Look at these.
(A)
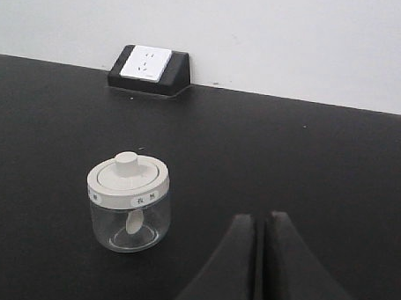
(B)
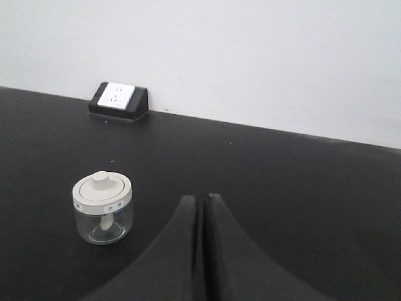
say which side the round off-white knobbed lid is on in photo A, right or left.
left

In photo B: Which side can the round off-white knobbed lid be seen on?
left

